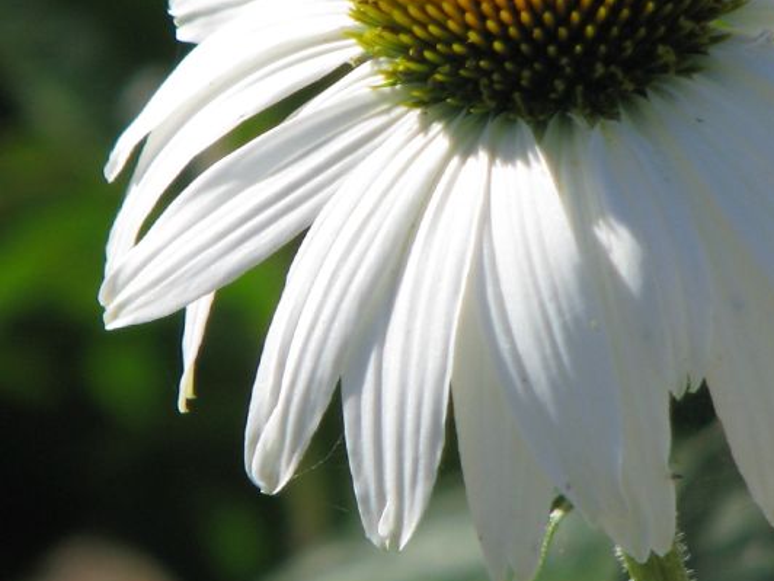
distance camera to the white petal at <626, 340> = 220 mm
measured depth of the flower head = 234 mm
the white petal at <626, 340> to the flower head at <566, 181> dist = 20 mm
